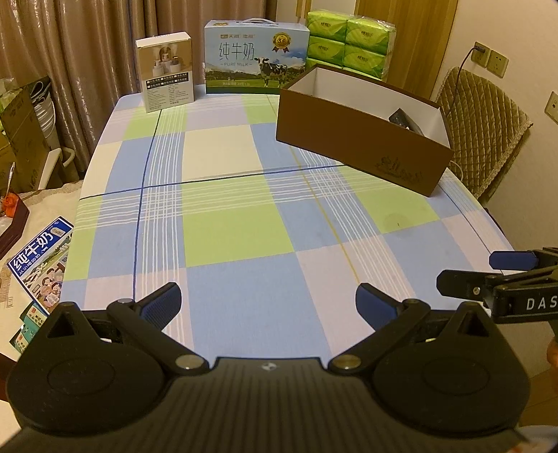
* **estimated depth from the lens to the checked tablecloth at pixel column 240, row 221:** 0.392 m
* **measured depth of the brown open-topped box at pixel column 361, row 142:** 0.459 m
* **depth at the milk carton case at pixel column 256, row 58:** 0.603 m
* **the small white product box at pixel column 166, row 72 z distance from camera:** 0.527 m
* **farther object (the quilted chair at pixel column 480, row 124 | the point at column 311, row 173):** the quilted chair at pixel column 480, row 124
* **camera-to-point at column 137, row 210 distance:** 0.385 m
